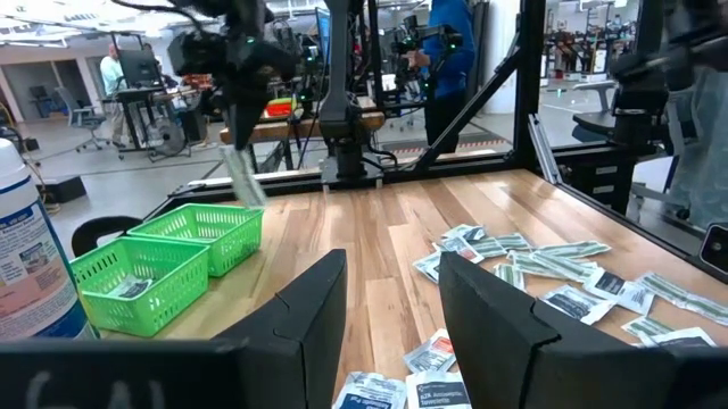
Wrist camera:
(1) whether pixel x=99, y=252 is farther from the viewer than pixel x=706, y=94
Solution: No.
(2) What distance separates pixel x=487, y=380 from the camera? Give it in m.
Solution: Approx. 0.08m.
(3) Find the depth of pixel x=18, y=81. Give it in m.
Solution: Approx. 4.54m.
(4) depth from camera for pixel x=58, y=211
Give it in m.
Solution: Approx. 3.54m.
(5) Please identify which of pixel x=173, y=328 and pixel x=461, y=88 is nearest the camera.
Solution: Pixel x=173, y=328.
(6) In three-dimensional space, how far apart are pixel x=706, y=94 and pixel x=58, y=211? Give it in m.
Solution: Approx. 5.26m.
